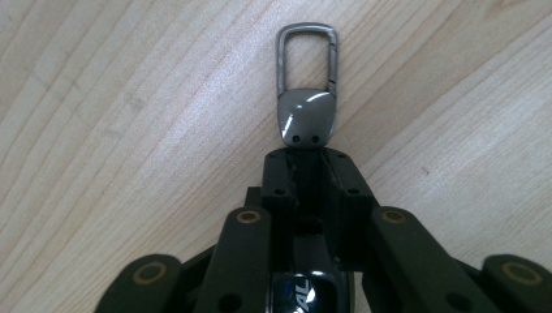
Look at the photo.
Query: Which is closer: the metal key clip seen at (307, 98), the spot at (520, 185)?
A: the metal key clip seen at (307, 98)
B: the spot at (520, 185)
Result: A
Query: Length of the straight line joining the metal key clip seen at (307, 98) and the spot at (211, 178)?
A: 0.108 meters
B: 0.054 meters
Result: B
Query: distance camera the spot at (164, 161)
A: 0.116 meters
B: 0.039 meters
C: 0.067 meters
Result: A
